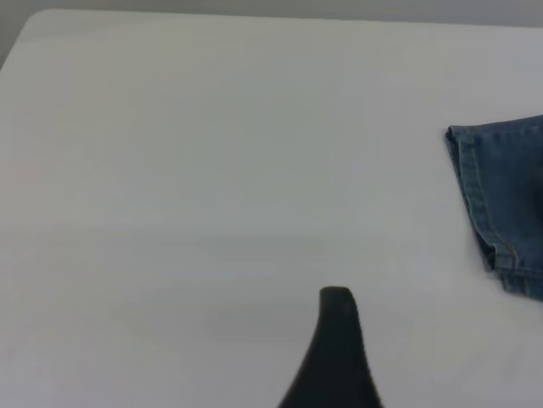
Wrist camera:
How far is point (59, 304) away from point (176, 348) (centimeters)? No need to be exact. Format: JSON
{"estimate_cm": 11}
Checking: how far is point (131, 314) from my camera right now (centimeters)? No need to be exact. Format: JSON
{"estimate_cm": 43}
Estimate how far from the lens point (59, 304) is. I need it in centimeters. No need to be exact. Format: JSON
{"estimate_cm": 43}
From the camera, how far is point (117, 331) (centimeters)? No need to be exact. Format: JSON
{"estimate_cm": 42}
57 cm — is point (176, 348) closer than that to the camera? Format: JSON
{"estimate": true}
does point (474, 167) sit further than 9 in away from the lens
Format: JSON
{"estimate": true}
